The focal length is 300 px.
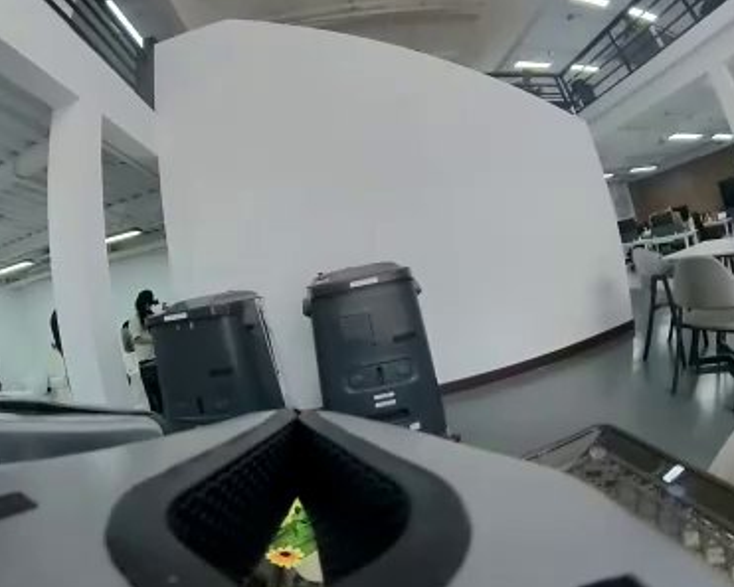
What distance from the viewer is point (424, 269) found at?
2.20 m

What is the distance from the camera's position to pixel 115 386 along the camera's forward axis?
1131 millimetres

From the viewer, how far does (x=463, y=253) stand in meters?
2.24

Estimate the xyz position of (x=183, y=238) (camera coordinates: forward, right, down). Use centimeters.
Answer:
(191.0, -135.7, -39.8)

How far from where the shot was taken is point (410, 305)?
1430mm

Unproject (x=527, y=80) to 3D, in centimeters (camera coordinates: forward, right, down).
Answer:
(407.5, 280.6, -335.8)

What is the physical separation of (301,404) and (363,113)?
2245 mm

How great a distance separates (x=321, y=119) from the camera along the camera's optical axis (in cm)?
201.7

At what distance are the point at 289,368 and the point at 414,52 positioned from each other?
277.9 centimetres

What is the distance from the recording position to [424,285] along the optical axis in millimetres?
2207

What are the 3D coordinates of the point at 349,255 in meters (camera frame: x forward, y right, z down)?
(2.109, -0.122, -0.265)

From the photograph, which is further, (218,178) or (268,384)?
(218,178)

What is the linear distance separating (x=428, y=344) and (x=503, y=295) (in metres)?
1.14

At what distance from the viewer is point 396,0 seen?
13.958 ft

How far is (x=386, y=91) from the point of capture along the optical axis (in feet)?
6.85

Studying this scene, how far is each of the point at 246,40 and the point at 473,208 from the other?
7.792ft

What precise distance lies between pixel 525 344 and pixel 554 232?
0.95 meters

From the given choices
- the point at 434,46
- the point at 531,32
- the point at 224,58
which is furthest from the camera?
the point at 434,46

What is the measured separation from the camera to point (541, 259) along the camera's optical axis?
234.8 cm

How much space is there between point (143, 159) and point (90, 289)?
52.34 inches

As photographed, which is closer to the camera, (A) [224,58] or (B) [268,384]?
(B) [268,384]

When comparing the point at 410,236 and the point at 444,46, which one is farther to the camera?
the point at 444,46

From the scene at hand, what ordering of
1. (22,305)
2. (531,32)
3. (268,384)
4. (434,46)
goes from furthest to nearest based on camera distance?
(434,46) → (531,32) → (22,305) → (268,384)
